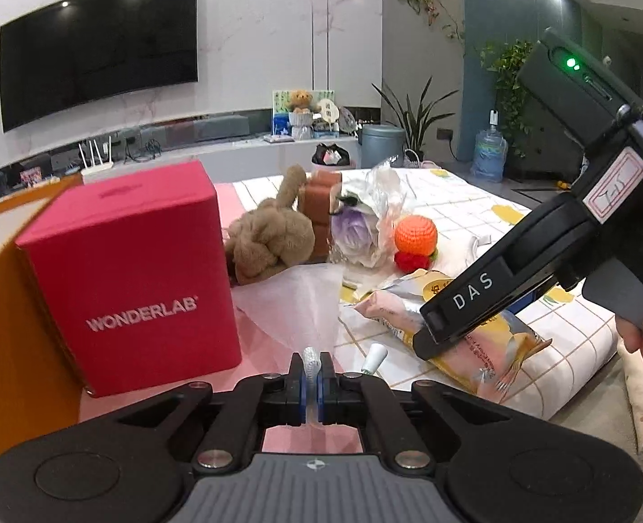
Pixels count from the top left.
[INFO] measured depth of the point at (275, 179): 61.7 centimetres
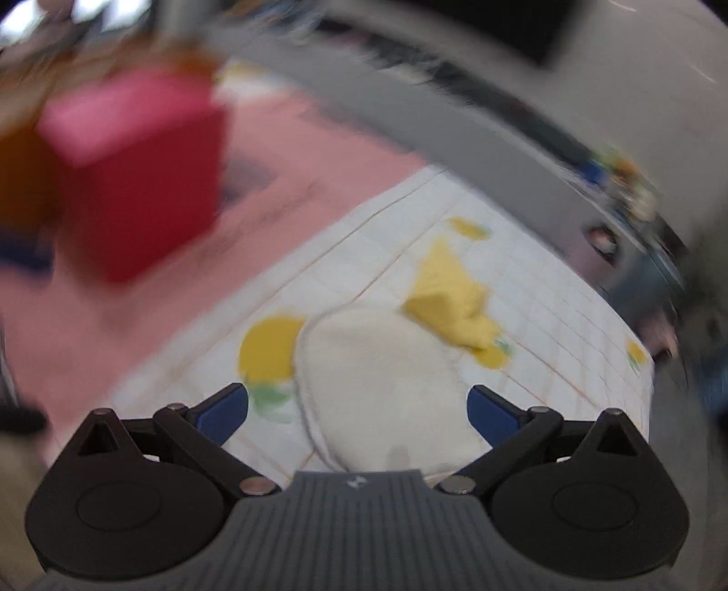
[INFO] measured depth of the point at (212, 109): 18.7 centimetres
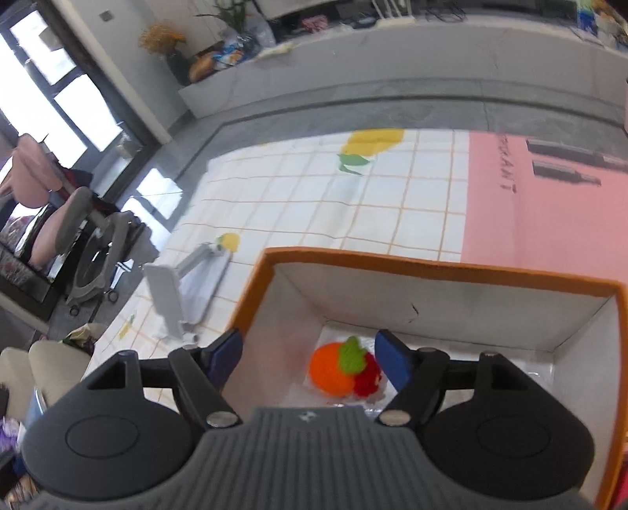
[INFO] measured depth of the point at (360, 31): 107.5 centimetres
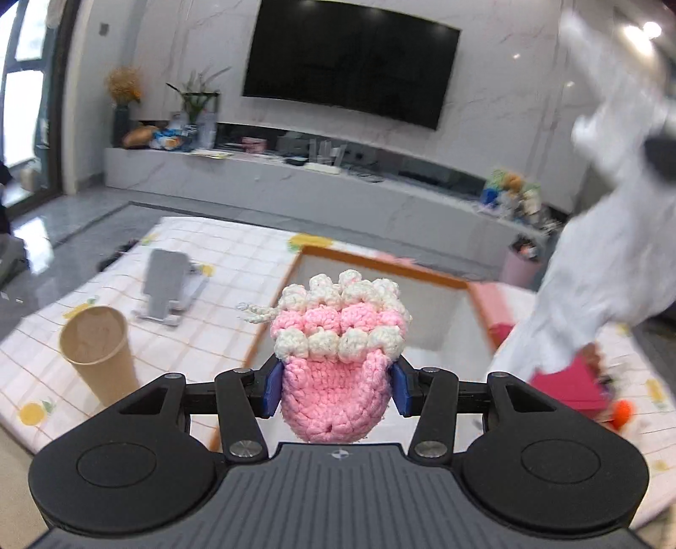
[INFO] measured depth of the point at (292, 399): 11.9 centimetres
